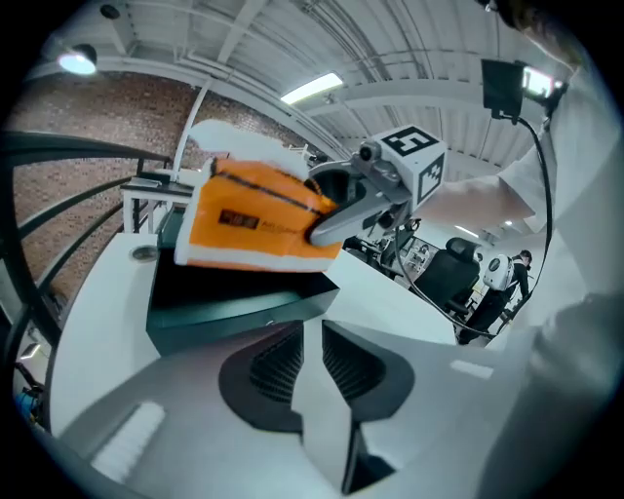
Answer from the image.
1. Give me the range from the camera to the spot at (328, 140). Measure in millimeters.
3465 mm.
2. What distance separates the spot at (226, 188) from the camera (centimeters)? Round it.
10 cm.
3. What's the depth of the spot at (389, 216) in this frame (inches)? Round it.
6 in.
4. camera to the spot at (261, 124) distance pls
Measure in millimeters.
2439 mm.
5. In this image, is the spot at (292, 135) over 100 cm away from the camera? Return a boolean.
True
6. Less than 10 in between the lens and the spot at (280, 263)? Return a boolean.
True
